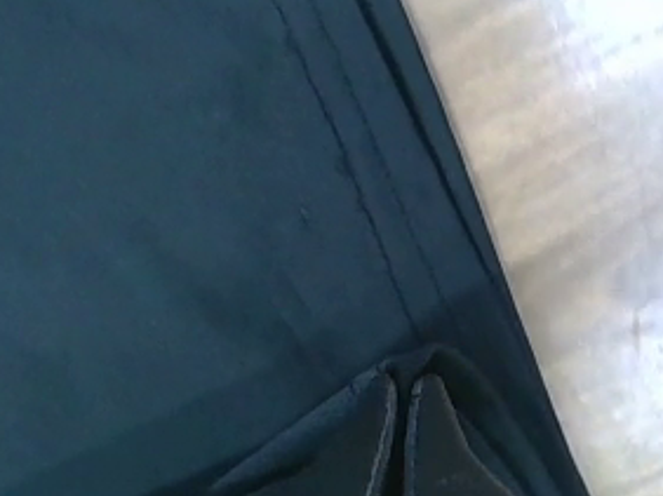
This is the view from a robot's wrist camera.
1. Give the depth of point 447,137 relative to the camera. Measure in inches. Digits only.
6.9
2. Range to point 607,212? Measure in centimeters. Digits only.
17.4
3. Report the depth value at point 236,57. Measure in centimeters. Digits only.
18.1
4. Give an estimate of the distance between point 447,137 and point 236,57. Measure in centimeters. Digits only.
4.3
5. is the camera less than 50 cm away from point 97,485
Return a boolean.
True
